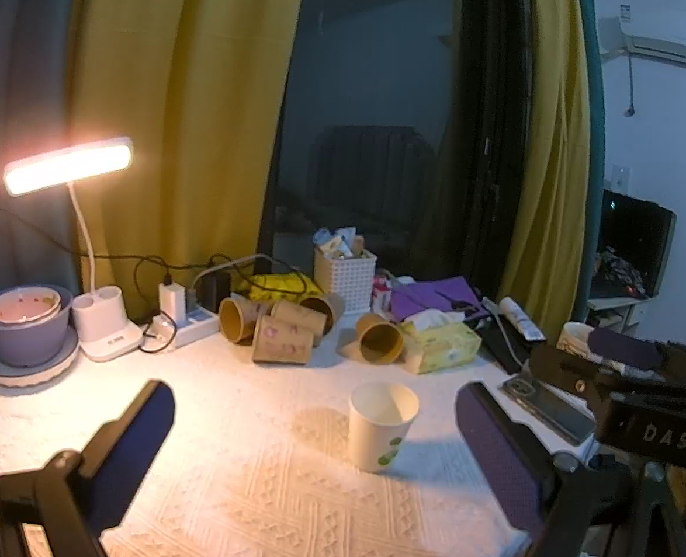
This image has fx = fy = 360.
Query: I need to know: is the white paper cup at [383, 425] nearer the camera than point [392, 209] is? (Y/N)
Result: Y.
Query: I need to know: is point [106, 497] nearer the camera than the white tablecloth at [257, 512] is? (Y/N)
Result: Y.
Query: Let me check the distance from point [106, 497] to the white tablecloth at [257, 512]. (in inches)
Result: The distance is about 10.4 in.
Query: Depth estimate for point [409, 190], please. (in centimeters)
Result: Estimated at 115.2 cm.
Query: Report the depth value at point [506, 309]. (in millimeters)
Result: Depth: 671 mm.
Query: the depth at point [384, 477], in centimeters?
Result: It's about 33.5 cm away.
